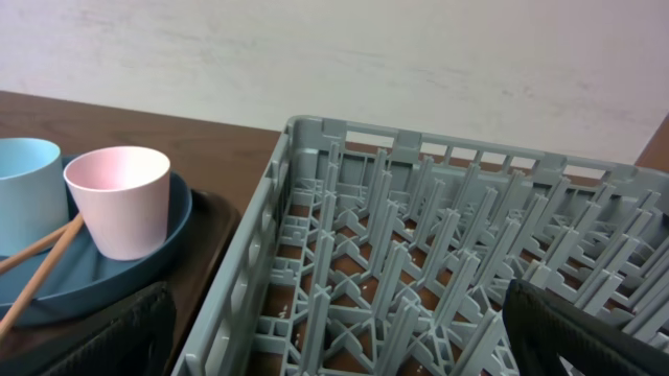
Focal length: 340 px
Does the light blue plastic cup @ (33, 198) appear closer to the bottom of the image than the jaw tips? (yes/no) No.
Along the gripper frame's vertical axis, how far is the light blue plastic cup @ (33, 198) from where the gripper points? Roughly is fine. Shift 5 centimeters down.
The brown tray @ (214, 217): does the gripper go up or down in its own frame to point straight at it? Move the gripper down.
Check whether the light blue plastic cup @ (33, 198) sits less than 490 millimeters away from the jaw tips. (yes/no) Yes.
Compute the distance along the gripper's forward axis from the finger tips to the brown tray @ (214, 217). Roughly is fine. About 25 centimeters along the axis.
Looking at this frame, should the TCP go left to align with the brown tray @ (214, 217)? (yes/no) Yes.
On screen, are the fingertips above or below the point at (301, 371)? In the photo, the fingertips are above the point at (301, 371).
